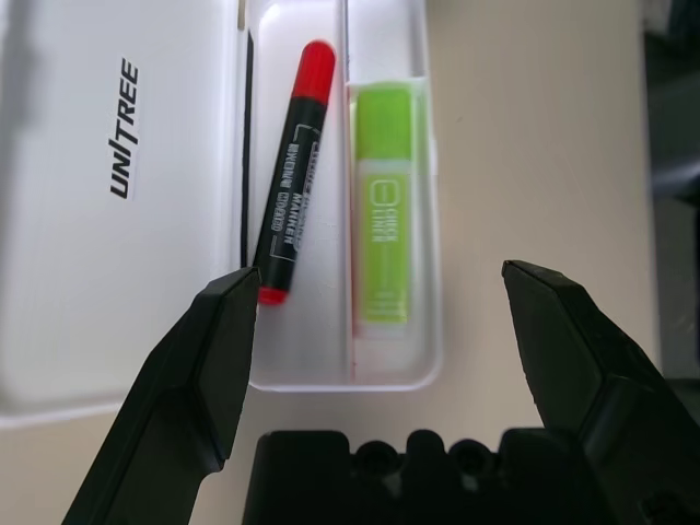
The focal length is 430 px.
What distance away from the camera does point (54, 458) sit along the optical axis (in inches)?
7.13

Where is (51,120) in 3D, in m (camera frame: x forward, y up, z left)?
(0.136, 0.046, 0.095)

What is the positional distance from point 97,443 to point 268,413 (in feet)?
0.24

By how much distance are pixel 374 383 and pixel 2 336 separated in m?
0.12

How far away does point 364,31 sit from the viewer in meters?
0.21

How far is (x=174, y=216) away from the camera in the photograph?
0.17 meters

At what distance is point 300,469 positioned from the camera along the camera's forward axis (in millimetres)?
62

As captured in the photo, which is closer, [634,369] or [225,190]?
[634,369]

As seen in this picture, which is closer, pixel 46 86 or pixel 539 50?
pixel 46 86

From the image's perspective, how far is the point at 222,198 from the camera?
186 millimetres

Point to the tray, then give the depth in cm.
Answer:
(327, 366), 17.9 cm

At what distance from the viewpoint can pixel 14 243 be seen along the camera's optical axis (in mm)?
122

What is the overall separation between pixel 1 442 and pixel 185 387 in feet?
0.55

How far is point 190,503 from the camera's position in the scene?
8.4 cm

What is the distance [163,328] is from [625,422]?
142 millimetres

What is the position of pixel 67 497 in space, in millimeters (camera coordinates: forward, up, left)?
(178, -96, 117)

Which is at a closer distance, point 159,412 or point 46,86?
point 159,412

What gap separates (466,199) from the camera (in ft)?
0.65
